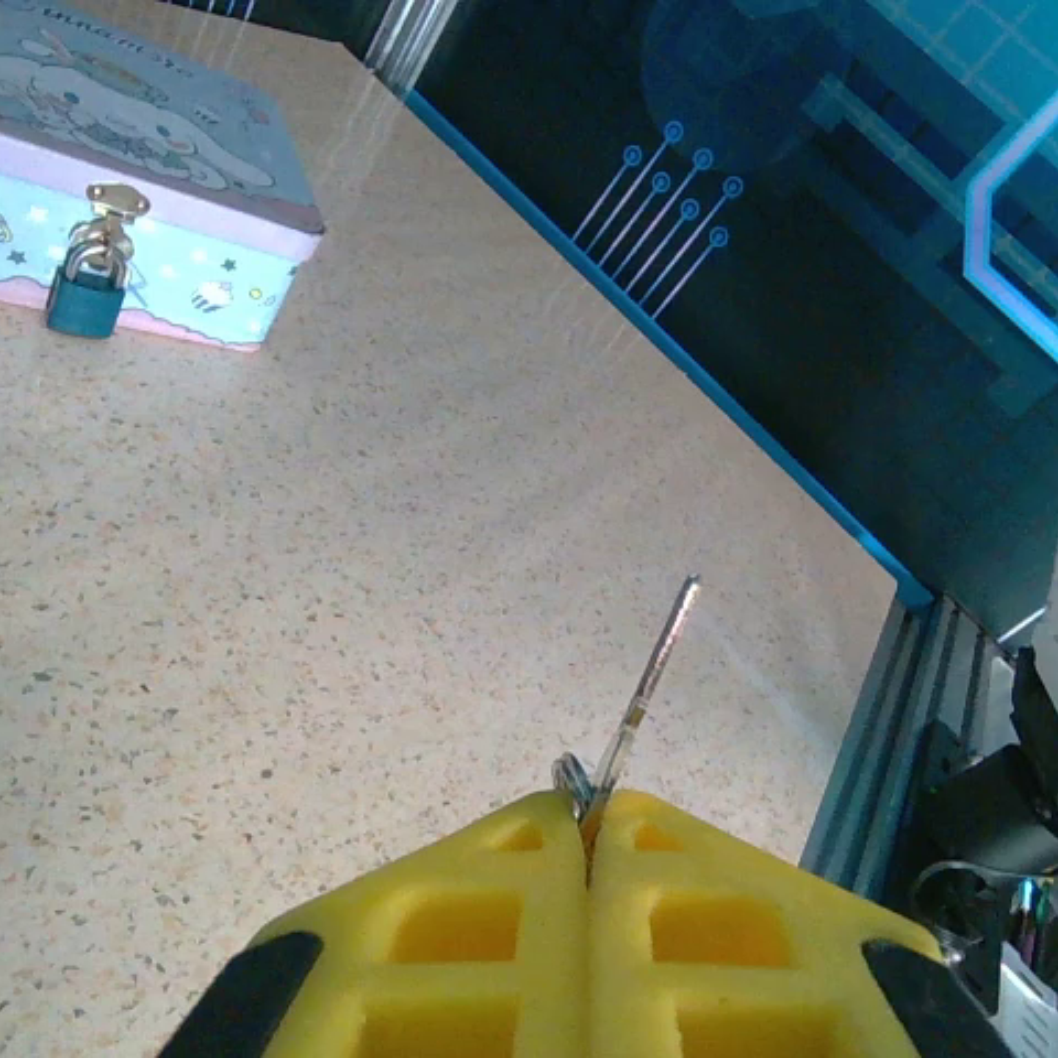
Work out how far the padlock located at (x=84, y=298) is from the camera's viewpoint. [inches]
13.8 inches
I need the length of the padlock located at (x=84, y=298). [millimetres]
41 millimetres
